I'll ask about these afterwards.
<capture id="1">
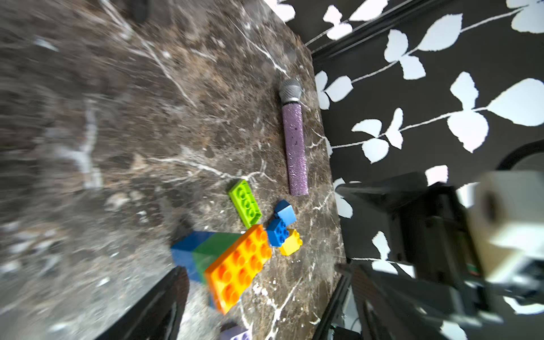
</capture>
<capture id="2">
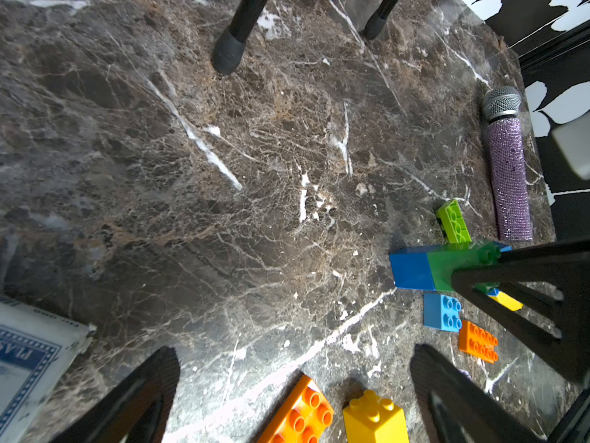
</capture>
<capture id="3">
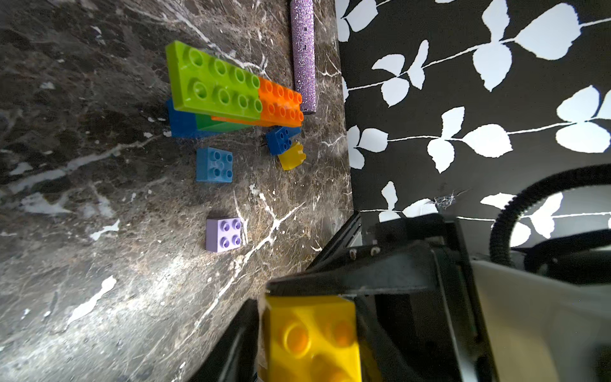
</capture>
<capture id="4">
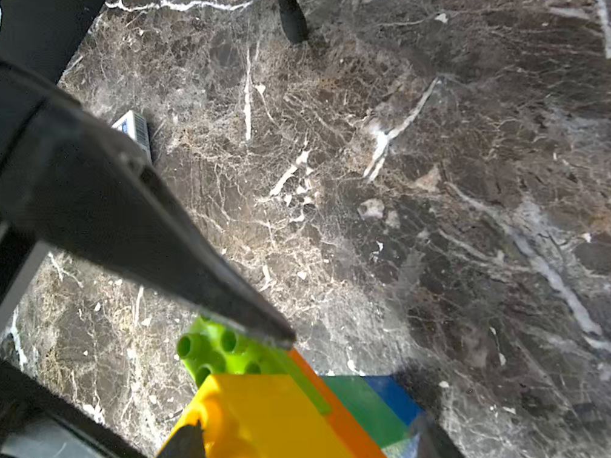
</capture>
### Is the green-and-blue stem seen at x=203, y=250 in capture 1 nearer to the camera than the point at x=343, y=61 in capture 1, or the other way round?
The green-and-blue stem seen at x=203, y=250 in capture 1.

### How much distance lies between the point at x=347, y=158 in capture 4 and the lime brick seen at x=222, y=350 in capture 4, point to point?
~154 mm.

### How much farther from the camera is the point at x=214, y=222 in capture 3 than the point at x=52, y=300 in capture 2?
108 mm.

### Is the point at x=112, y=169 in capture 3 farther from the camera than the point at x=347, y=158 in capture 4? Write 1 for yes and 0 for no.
0

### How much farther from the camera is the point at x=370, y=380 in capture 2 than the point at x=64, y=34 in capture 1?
63 mm.

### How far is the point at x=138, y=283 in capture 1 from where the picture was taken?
~169 mm.

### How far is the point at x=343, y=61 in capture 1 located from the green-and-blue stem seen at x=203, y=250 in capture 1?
~758 mm.

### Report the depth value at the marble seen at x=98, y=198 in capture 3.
~156 mm.

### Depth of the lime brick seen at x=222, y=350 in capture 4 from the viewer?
~150 mm.

